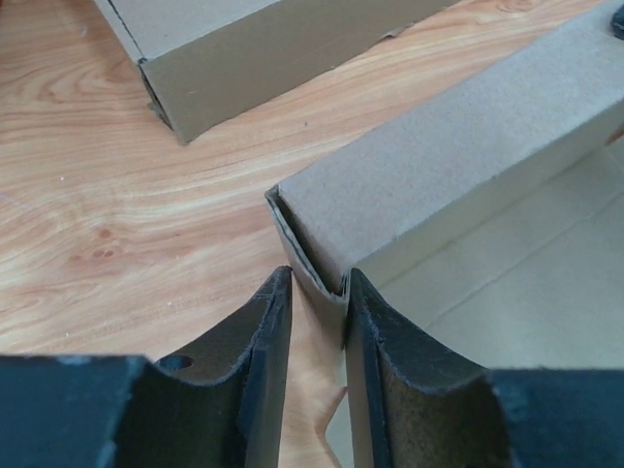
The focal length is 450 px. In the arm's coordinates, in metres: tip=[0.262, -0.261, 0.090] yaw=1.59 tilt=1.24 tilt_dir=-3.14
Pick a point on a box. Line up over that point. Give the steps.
Box: pixel (229, 36)
Where the gripper would land: (316, 276)
Offset right in the picture ≈ -0.041 m
Offset up in the picture ≈ 0.117 m
Picture right, in the arm's axes = (cos(yaw), sin(yaw)) = (cos(1.59), sin(1.59)) = (-0.019, 1.000)
Picture up, in the arm's axes = (-sin(yaw), cos(yaw)) = (-1.000, -0.019)
Move = offset right · picture right + offset up · picture up = -0.041 · (-0.019, 1.000) + 0.117 · (-1.000, -0.019) = (-0.116, -0.043) m
Goal = tip + move = (0.262, -0.261) + (-0.116, -0.043) = (0.146, -0.304) m
Length of the move = √((-0.116)² + (-0.043)²) = 0.124 m
Already lined up (within 0.02 m)? 0.124 ≥ 0.02, so no
